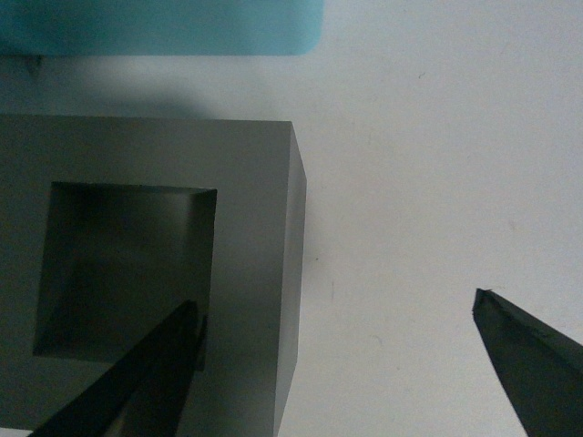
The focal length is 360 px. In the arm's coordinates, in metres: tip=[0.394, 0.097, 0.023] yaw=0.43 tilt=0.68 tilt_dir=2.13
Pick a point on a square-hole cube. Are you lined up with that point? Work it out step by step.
Square-hole cube: at (254, 227)
Spot straight below the gripper: (322, 292)
Error right in the image ≈ -0.018 m
Error up in the image ≈ 0.020 m
Image right, in the arm's axes = (cos(yaw), sin(yaw)) = (cos(0.43), sin(0.43)) = (0.909, 0.417)
Image up, in the arm's axes = (-sin(yaw), cos(yaw)) = (-0.417, 0.909)
Move = error right × image right + error up × image up = -0.018 × (0.909, 0.417) + 0.020 × (-0.417, 0.909) = (-0.025, 0.011) m
Goal = tip + move = (0.394, 0.097) + (-0.025, 0.011) = (0.369, 0.108) m
Distance to move = √((-0.025)² + 0.011²) = 0.027 m
Lined up (within 0.02 m)? 0.027 ≥ 0.02, so no
